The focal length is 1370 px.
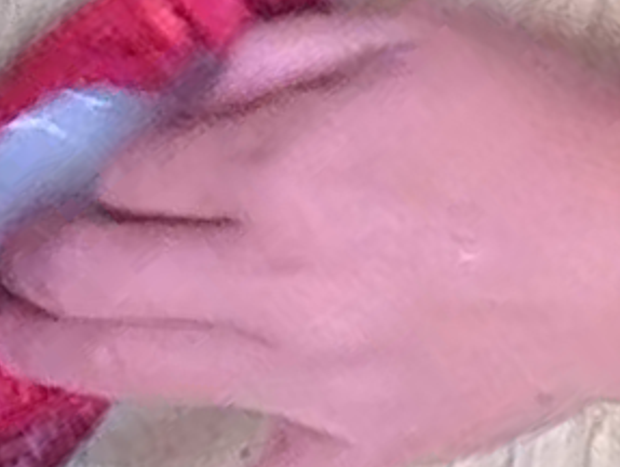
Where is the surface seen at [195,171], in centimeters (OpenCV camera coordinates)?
(-2.1, -1.1, 25.3)

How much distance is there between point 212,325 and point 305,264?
2.2 cm

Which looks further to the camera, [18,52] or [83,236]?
[18,52]

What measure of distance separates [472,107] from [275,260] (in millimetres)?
44

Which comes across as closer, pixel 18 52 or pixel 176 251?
pixel 176 251

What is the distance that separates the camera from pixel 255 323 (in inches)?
9.74

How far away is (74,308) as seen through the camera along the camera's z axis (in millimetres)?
256

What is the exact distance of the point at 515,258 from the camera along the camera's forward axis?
24.1cm

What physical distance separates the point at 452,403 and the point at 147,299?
5.9 centimetres

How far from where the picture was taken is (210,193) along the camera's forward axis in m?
0.250

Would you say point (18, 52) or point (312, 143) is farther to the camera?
point (18, 52)

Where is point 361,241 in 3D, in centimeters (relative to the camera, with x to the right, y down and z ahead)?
(0.9, 0.1, 23.9)

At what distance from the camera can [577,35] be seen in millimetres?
327

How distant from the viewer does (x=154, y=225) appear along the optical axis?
0.251m

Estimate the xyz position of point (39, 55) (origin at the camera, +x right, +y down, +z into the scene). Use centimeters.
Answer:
(-6.0, -4.0, 30.1)

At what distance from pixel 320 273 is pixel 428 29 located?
0.054 meters

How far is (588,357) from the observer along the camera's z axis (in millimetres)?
245

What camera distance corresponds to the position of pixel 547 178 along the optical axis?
0.242 m

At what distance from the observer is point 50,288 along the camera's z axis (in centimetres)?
25.7

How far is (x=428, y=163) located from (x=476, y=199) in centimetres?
1.0

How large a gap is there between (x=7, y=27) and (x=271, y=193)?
0.352ft
